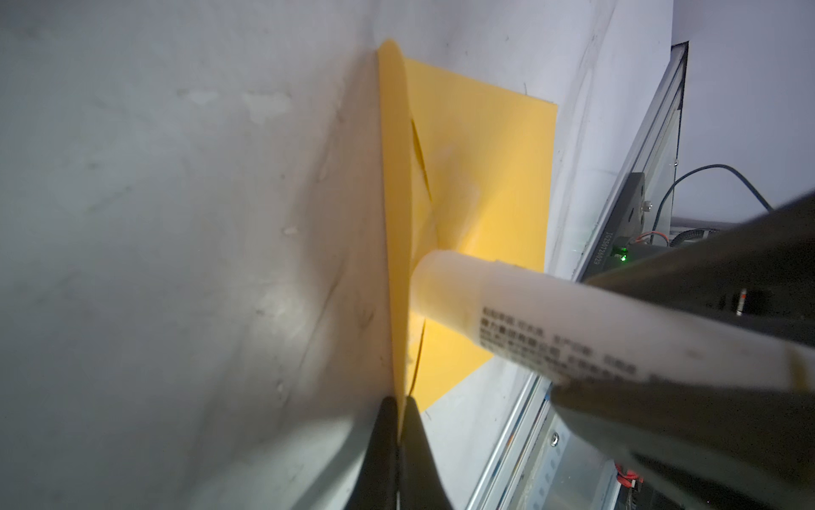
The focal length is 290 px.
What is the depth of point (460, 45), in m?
0.092
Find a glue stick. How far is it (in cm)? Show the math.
Location: (573, 330)
Edge pixels: (600, 379), (623, 296)
Size in pixels = √((623 - 600)² + (379 - 296)²) = 86 px
True size ≈ 1.8 cm
Depth = focal length · true size / size in pixels = 290 · 1.8 / 86 = 6.1 cm
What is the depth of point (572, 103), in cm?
15.6
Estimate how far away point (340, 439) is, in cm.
8.7
